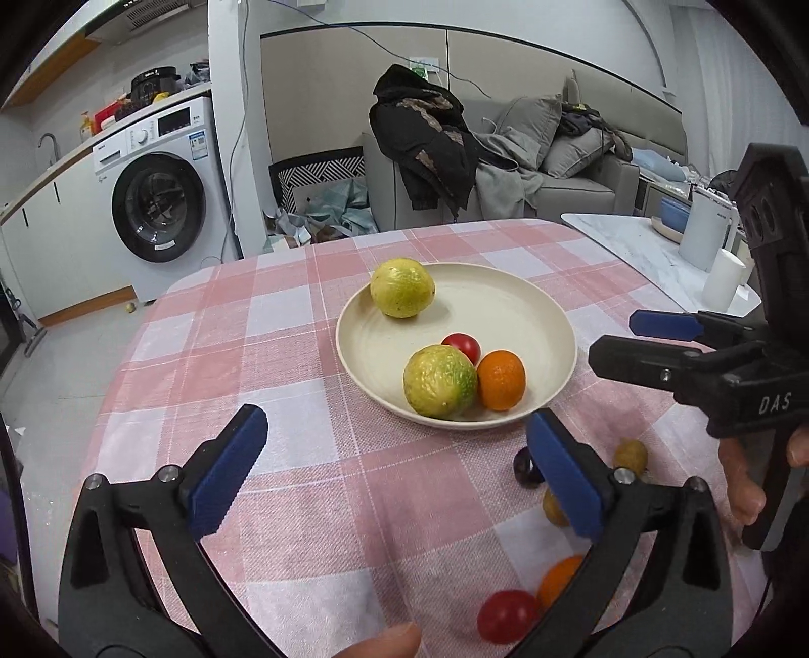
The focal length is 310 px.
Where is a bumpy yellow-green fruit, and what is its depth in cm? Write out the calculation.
Location: (403, 289)
Opposite edges: (384, 262), (418, 313)
Span in pixels = sqrt((418 - 384)^2 + (313 - 262)^2) = 61 px
Physical span: about 5.1 cm
Distance = focal length * physical span / span in pixels = 310 * 5.1 / 61 = 25.9 cm
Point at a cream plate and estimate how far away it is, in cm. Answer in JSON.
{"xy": [490, 304], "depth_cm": 29.8}
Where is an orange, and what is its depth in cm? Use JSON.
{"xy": [501, 373], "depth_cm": 18.5}
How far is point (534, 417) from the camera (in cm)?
10.3
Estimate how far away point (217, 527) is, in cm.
6.2
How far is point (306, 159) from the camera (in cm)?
154.0
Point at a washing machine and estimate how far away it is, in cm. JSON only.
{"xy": [158, 170], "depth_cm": 86.4}
